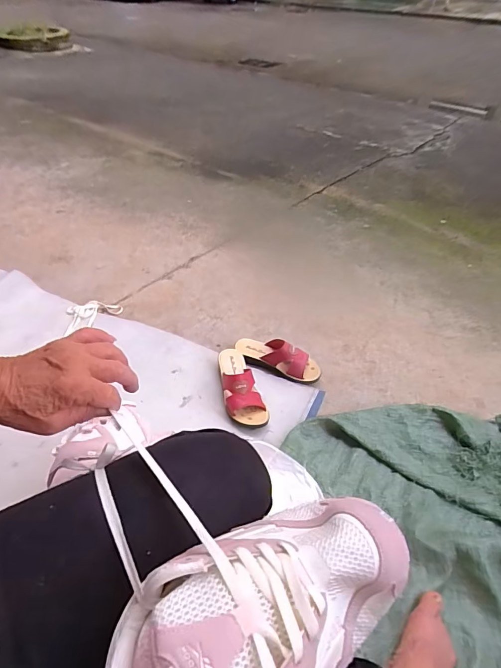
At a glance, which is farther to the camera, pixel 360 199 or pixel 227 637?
pixel 360 199

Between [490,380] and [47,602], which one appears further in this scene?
[490,380]

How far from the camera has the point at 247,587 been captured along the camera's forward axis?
24.6 cm

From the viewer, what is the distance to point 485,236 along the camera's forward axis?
1637 mm

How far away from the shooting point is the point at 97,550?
0.289 m

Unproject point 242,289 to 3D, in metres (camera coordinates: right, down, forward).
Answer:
(-0.027, -0.146, 1.276)

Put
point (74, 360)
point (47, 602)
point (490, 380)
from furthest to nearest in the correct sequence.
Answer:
point (490, 380) > point (74, 360) > point (47, 602)

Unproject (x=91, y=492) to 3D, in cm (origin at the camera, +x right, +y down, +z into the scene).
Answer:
(-13.5, 13.4, 32.7)

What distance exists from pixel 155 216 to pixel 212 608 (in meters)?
1.556

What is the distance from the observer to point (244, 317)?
45.67 inches

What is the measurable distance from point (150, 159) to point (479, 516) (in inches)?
85.67

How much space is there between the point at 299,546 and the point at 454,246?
1.608m

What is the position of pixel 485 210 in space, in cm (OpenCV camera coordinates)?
(112.2, -59.0, 183.6)

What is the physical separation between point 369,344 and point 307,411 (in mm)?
321

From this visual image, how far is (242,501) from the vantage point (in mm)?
316

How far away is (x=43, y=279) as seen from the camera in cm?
121.8

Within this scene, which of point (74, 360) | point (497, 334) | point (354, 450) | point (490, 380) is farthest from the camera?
point (497, 334)

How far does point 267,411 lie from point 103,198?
4.336ft

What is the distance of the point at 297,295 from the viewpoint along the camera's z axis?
1268 millimetres

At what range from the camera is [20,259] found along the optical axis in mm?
1282

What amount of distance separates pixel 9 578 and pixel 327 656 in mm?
223

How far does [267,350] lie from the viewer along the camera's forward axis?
1.015 m

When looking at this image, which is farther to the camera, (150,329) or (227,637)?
(150,329)
